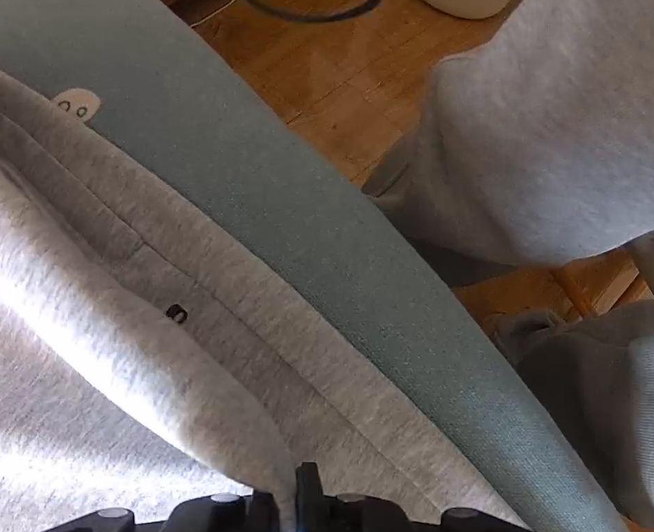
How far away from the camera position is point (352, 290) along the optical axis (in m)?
0.228

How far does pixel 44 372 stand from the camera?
0.169 meters

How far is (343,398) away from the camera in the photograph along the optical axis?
193 mm

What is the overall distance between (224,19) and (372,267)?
76.0 centimetres

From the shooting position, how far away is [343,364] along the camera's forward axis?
0.196 meters

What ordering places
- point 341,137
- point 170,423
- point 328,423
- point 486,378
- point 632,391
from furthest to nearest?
point 341,137 > point 632,391 > point 486,378 > point 328,423 > point 170,423

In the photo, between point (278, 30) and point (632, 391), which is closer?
point (632, 391)

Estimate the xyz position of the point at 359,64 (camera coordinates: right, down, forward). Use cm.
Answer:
(5.9, -34.6, 83.9)

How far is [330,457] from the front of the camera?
18.8cm

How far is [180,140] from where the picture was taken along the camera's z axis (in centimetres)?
23.8

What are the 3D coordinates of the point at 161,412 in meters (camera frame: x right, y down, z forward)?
(-0.046, 0.040, 0.134)

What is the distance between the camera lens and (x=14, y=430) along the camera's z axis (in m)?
0.161

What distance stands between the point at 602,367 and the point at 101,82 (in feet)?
1.189

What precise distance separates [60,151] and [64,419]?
11.2 cm

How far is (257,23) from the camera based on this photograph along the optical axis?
832mm

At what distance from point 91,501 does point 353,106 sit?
0.754m

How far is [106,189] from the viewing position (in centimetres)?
19.8

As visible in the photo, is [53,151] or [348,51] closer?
[53,151]

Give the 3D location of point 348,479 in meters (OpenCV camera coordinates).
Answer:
(0.009, 0.081, 0.186)

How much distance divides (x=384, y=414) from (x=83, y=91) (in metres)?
0.216

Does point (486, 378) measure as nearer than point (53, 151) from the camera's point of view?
No

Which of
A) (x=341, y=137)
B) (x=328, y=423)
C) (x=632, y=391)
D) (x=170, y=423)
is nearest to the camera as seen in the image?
(x=170, y=423)

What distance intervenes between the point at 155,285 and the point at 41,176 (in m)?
0.071
